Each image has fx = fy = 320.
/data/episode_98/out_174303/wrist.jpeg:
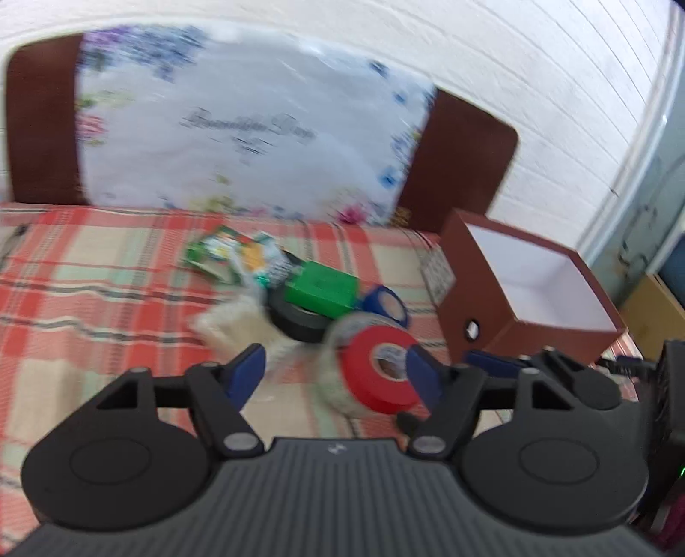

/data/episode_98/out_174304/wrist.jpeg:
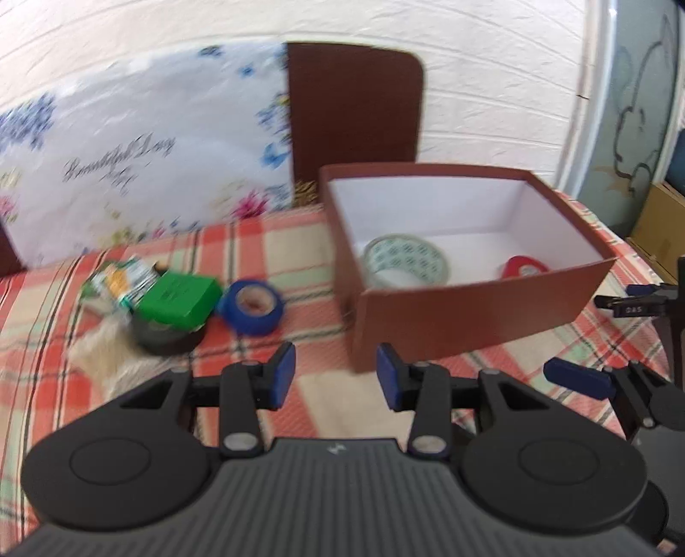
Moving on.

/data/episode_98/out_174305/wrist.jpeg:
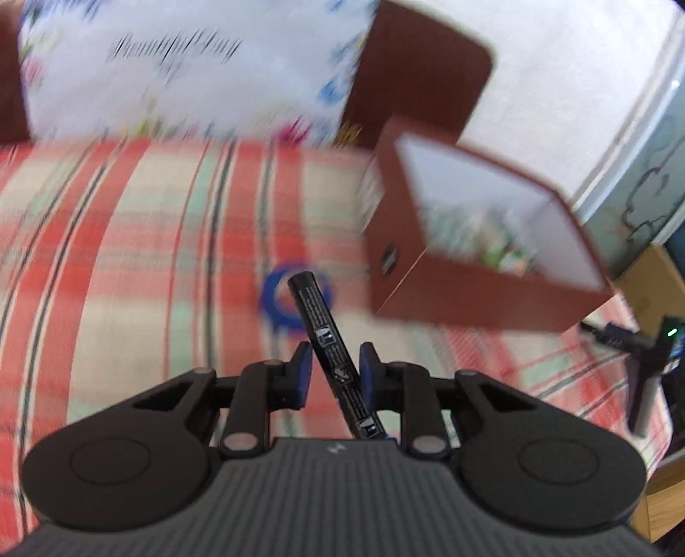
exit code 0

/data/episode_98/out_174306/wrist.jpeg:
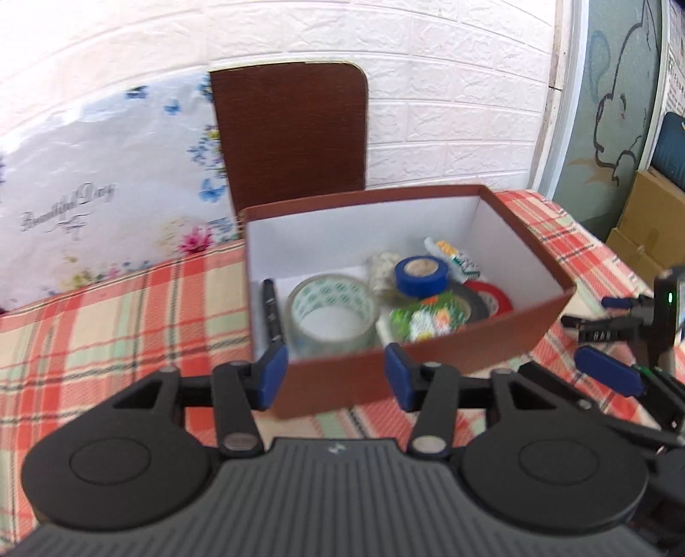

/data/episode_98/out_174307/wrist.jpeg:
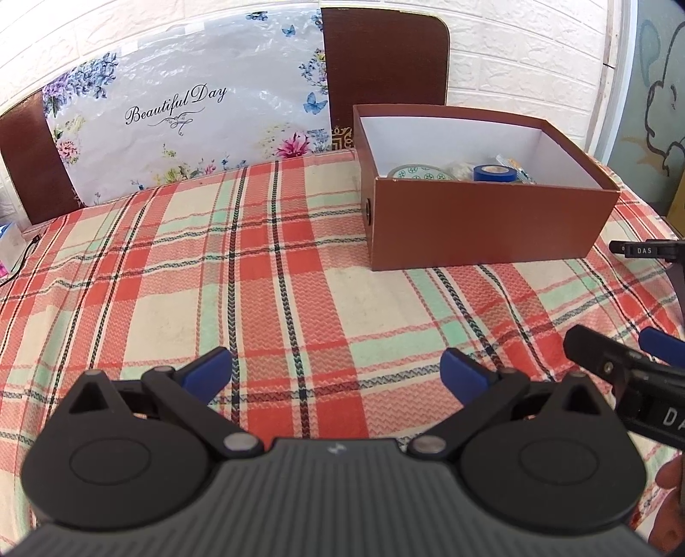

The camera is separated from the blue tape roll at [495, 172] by 32.6 centimetres.
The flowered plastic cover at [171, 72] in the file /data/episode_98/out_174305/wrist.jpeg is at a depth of 29.4 centimetres.
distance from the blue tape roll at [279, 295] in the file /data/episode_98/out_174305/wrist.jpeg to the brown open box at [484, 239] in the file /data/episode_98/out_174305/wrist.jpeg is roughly 25.5 centimetres
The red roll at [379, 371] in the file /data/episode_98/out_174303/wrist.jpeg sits 21.5 centimetres from the camera.
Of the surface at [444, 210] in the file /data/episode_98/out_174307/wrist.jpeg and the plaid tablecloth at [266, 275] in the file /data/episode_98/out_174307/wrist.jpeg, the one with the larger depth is the plaid tablecloth at [266, 275] in the file /data/episode_98/out_174307/wrist.jpeg.
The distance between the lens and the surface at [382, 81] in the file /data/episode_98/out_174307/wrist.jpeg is 42.7 centimetres.
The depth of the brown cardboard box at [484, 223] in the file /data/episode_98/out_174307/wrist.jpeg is 25.7 centimetres.
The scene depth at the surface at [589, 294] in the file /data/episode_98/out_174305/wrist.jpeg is 24.5 centimetres.
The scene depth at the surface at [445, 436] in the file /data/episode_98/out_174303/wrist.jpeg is 6.2 centimetres.
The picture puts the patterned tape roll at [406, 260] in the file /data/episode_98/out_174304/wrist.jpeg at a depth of 34.0 centimetres.
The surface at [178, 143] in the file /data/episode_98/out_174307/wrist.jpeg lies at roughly 42.7 centimetres from the camera.
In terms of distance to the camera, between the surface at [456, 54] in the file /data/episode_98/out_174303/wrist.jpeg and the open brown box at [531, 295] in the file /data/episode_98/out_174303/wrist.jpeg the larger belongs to the open brown box at [531, 295] in the file /data/episode_98/out_174303/wrist.jpeg.
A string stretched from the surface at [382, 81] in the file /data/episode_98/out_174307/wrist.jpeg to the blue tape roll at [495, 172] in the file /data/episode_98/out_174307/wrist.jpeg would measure 23.5 centimetres.
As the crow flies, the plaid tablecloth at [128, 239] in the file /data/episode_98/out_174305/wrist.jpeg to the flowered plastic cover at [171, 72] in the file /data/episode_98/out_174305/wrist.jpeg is 22.2 centimetres.
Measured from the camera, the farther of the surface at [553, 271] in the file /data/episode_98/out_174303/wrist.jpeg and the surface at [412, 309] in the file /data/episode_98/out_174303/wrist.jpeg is the surface at [553, 271] in the file /data/episode_98/out_174303/wrist.jpeg.
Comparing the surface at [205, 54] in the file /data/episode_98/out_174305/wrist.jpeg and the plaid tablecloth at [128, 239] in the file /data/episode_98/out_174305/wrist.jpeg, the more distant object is the surface at [205, 54] in the file /data/episode_98/out_174305/wrist.jpeg.
